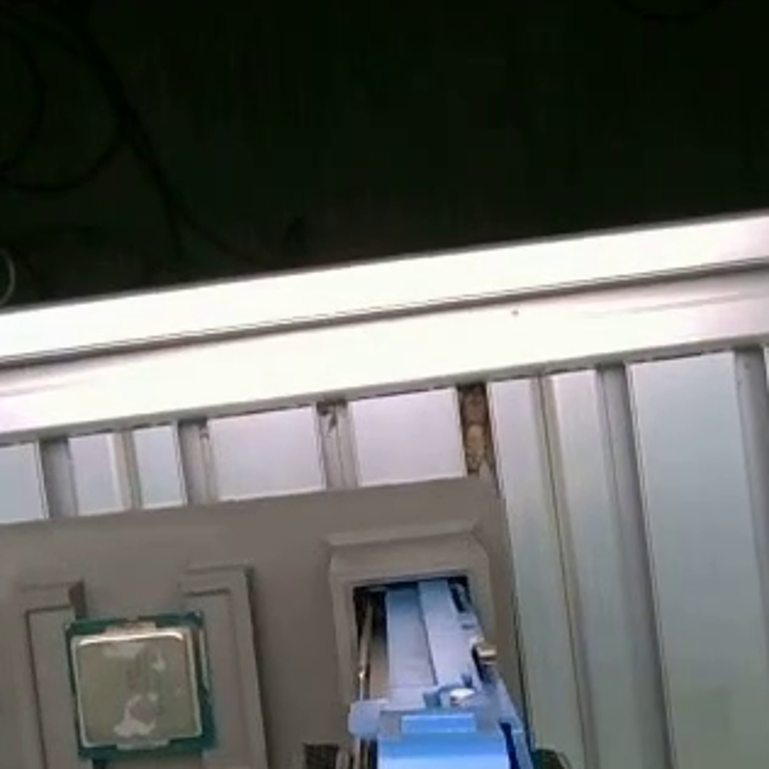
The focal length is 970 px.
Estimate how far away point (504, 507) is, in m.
0.272
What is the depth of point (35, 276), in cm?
107.0
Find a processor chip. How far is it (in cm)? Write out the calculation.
Position in the image: (137, 670)
Edge pixels: (132, 620), (146, 751)
Span in pixels = sqrt((146 - 132)^2 + (751 - 620)^2) = 132 px
Real span ≈ 3.5 cm
Depth = focal length * real span / span in pixels = 970 * 3.5 / 132 = 25.7 cm
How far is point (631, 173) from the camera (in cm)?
108.4
